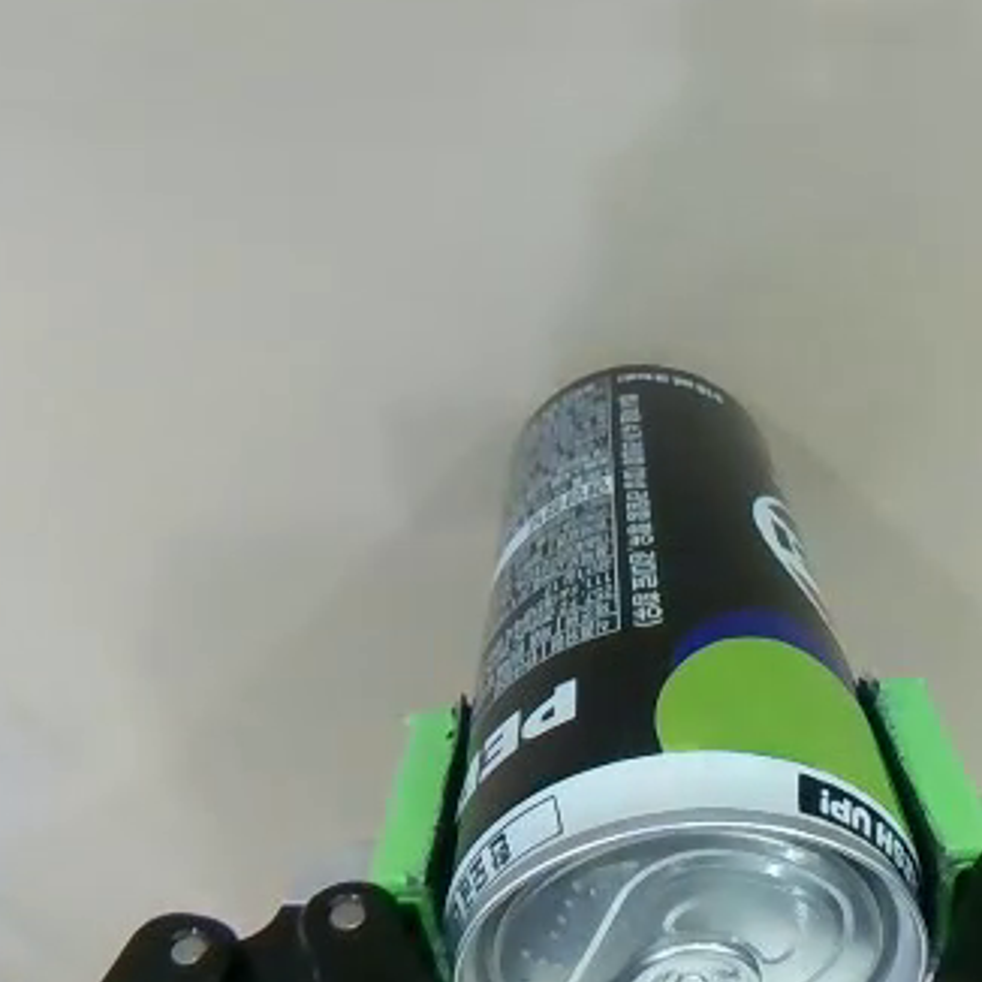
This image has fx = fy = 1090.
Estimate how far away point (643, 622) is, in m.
0.130
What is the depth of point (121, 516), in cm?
24.8
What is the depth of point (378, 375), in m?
0.237
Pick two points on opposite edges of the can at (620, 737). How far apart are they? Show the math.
True span ≈ 4.6 cm
Edges: (468, 751), (865, 716)
Span in pixels = √((865 - 468)² + (751 - 716)²) = 399 px
